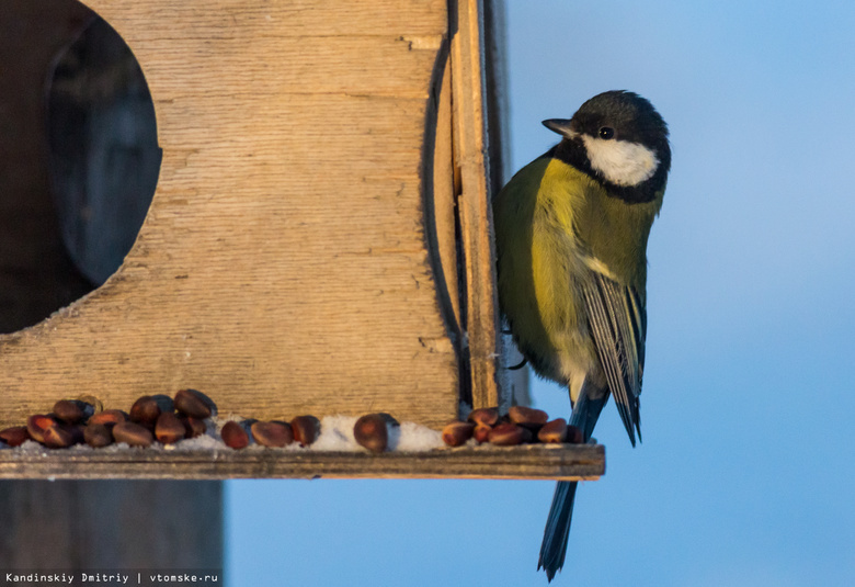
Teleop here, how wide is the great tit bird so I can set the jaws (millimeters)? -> 41
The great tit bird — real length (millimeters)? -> 135
